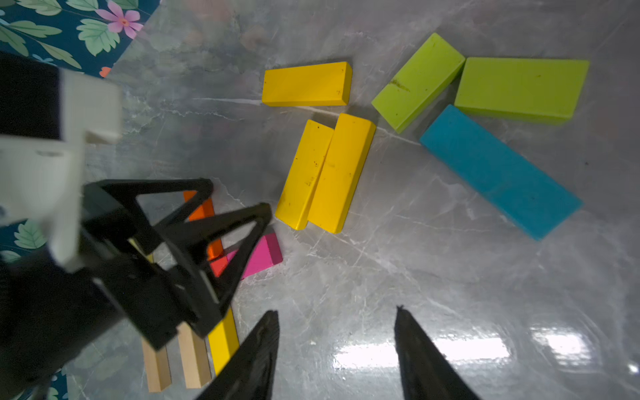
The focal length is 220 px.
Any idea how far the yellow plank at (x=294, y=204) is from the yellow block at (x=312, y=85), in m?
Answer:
~0.100 m
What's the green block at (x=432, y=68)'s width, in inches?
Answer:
~1.2 in
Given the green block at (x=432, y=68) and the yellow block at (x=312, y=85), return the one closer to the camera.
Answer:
the green block
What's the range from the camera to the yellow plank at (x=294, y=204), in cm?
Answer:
~20.3 cm
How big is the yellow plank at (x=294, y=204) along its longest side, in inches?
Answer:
~3.5 in
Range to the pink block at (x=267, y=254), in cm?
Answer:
~21.7 cm
